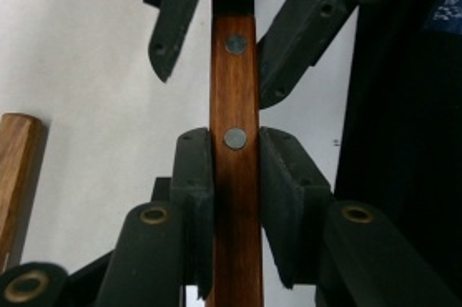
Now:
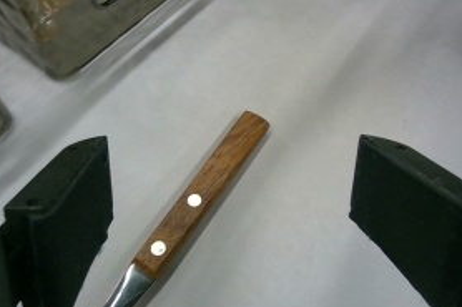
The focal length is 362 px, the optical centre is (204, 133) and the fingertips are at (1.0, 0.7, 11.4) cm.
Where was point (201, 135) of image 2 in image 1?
out of view
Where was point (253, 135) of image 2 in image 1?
[19, 145]
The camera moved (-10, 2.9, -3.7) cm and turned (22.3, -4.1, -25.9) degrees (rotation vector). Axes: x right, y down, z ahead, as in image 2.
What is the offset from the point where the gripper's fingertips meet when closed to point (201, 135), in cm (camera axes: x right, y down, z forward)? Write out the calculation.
In image 1: out of view, so can't triangulate
Estimated depth ≈ 19.7 cm
Right of the camera = (x - centre x) * depth / focal length = (201 - 204) * 19.7 / 362 = -0.2 cm
Down from the camera = (y - centre y) * depth / focal length = (135 - 133) * 19.7 / 362 = 0.1 cm
Offset = (right, down, depth) - fingertips = (-0.2, 0.1, 19.7) - (1.0, 0.7, 11.4) = (-1.2, -0.6, 8.3) cm
Is that point where the fingertips would close? no
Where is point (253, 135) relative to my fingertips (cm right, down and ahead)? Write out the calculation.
In image 1: (19, 145)
Lens distortion: small
Without the rotation = (19, 145) rotated by (-22.3, 4.1, 25.9) degrees = (24, 206)
Parallax in x = 24 - 253 = -229 px
Pixels from centre = 24 - 204 = -180 px
Depth = (focal length * move right - pixels from centre * move ahead) / parallax = (362 * (-10) - (-180) * (-3.7)) / (-229) = (-3620 - 666) / (-229) = -4286 / (-229) = 18.7 cm
Right of the camera = (x - centre x) * depth / focal length = (253 - 204) * 18.7 / 362 = 2.5 cm
Down from the camera = (y - centre y) * depth / focal length = (135 - 133) * 18.7 / 362 = 0.1 cm
Offset = (right, down, depth) - fingertips = (2.5, 0.1, 18.7) - (1.0, 0.7, 11.4) = (1.5, -0.6, 7.3) cm
Is that point where the fingertips would close? no
